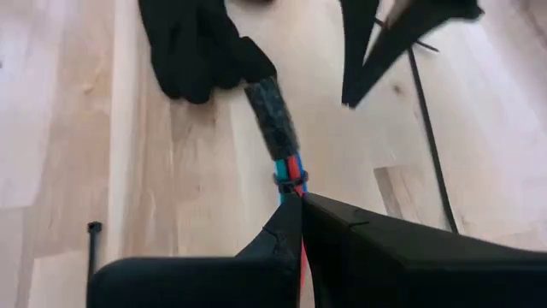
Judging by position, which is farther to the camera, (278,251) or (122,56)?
(122,56)

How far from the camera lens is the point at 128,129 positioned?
0.666ft

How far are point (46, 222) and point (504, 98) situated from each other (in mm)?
343

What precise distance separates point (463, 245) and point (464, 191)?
171mm

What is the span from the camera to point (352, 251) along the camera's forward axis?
0.060 m

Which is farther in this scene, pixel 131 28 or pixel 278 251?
pixel 131 28

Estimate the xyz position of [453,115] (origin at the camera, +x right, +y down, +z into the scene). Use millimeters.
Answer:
(137, -31, 209)

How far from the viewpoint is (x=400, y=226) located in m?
0.061

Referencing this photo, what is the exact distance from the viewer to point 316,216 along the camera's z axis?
81 mm

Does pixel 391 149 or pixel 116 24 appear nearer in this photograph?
pixel 391 149

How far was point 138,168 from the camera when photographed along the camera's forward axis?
19.3 cm

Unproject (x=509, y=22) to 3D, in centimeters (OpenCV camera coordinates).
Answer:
(20.3, -11.4, 23.6)

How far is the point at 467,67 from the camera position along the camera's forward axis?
0.222 metres

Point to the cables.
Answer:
(289, 167)

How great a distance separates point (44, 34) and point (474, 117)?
354 mm

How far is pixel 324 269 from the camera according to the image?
0.253 feet

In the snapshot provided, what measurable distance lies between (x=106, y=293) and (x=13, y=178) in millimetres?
223

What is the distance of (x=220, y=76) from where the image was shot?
21.4 cm

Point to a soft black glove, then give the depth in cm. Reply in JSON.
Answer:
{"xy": [192, 43], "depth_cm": 21.6}
